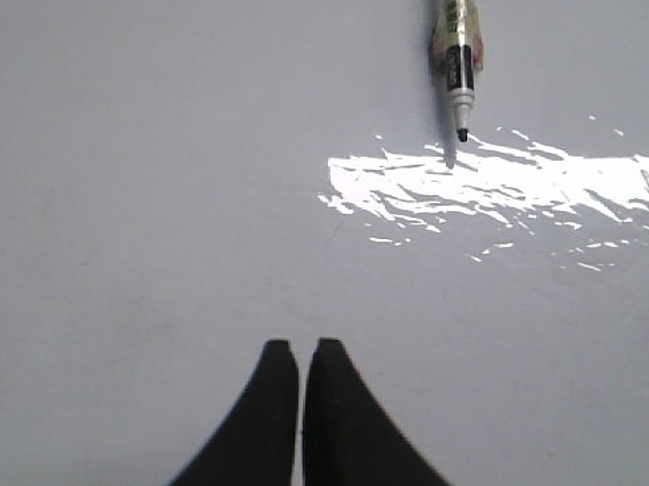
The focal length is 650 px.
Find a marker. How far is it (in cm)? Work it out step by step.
Pixel: (457, 40)
Edge pixels: (433, 37), (481, 37)
Apparent span = 481 - 433 = 48 px
Actual span ≈ 2.7 cm
Distance from the camera = focal length · actual span / apparent span = 650 · 2.7 / 48 = 36.6 cm
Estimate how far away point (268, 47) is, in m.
0.39
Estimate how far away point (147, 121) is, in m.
0.36
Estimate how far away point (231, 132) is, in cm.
36.0
